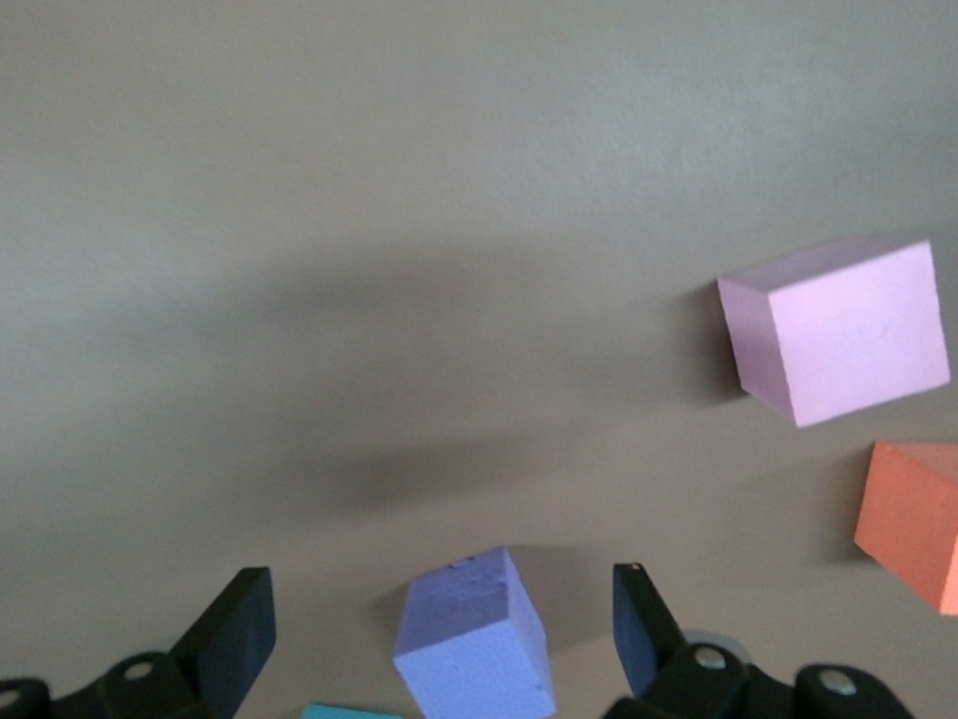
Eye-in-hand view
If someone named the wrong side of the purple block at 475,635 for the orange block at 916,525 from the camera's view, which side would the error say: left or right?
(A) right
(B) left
(B) left
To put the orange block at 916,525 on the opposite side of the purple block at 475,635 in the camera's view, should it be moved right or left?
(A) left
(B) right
(A) left
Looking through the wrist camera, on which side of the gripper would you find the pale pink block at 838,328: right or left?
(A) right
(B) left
(A) right
